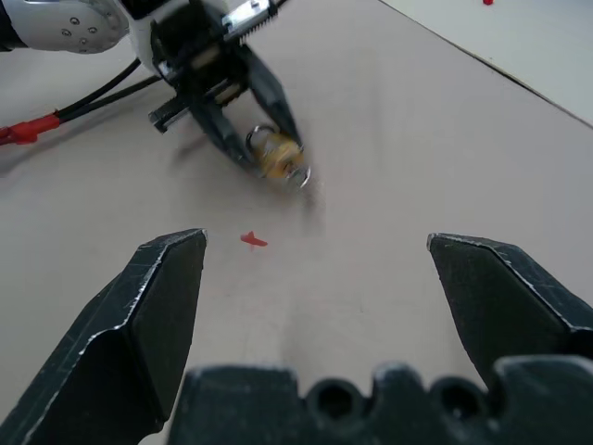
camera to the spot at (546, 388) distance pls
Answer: about 0.052 m
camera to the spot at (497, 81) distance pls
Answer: about 0.284 m
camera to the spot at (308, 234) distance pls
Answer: about 0.215 m
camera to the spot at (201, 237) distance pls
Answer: about 0.101 m
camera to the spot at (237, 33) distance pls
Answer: about 0.204 m
